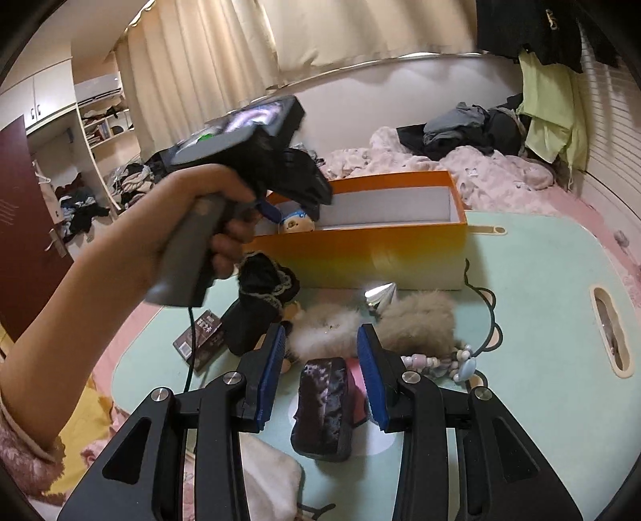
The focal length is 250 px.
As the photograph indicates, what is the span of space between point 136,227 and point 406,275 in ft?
0.662

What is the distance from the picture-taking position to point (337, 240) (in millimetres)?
202

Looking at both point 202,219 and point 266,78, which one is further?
point 266,78

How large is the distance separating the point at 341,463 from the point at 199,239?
161 millimetres

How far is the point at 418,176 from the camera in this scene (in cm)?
26.0

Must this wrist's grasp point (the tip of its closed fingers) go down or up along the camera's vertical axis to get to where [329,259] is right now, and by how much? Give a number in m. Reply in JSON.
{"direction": "up", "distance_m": 0.045}

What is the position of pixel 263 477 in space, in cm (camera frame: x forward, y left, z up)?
(10.7, 3.4, -12.7)

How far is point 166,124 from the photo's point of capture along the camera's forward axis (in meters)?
1.533

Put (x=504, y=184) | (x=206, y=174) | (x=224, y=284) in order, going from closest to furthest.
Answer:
(x=206, y=174) → (x=224, y=284) → (x=504, y=184)

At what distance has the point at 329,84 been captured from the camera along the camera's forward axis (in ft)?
3.747

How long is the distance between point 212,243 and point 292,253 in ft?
0.291

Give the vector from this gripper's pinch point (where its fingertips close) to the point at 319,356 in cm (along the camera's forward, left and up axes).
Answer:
(2.8, 0.1, -2.2)

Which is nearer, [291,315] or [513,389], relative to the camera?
[513,389]

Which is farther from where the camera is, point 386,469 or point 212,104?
point 212,104

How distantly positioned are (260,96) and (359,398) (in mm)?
1648

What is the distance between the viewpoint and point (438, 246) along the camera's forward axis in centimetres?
17.5

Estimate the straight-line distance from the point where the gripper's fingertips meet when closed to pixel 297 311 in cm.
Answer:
6.8

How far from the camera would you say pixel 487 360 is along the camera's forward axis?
5.35 inches

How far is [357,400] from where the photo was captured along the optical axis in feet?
0.483

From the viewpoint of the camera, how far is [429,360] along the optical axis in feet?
0.434

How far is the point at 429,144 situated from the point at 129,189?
7.050 ft

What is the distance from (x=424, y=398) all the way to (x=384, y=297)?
12.4 centimetres

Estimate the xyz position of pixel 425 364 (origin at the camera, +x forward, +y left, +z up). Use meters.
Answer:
(0.132, -0.064, -0.058)

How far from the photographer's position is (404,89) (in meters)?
1.018

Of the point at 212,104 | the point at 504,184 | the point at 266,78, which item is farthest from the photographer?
the point at 212,104

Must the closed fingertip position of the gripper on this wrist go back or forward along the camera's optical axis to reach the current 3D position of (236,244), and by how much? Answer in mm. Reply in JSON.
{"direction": "forward", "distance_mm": 37}

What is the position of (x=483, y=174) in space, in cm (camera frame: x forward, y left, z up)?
(60.4, -51.1, 29.5)
